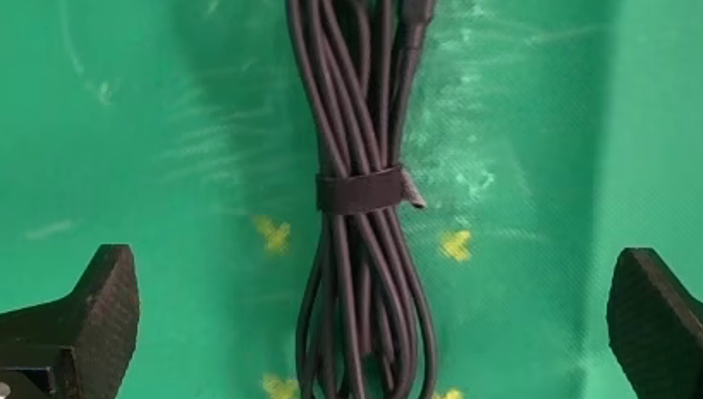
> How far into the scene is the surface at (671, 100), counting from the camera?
It's roughly 24.9 cm from the lens.
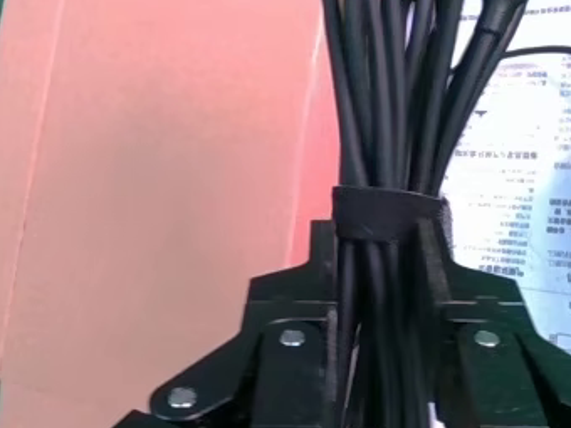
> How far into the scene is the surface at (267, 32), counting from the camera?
It's roughly 32.7 cm from the lens.
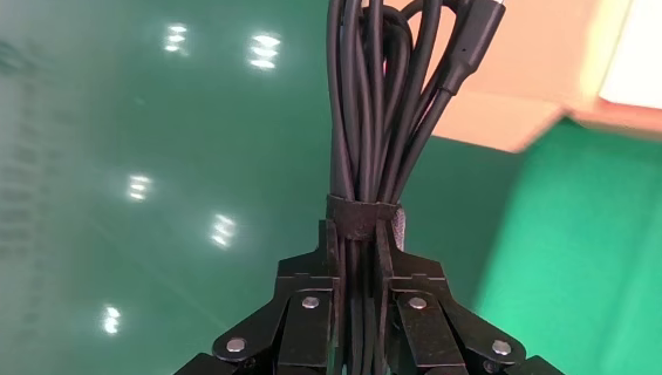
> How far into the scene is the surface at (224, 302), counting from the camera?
It's roughly 62.2 cm from the lens.
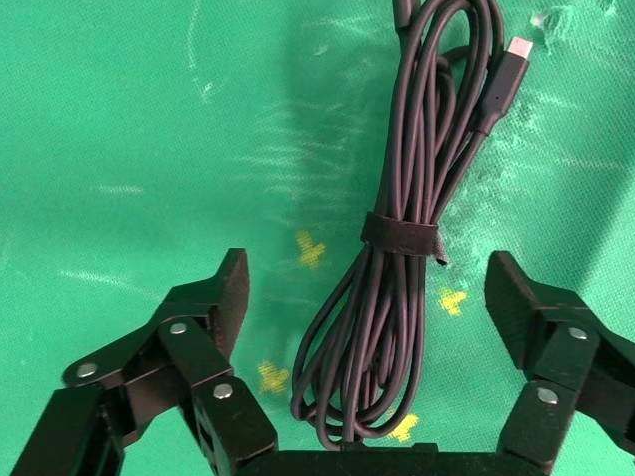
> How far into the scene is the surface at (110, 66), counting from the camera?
It's roughly 18.3 cm from the lens.
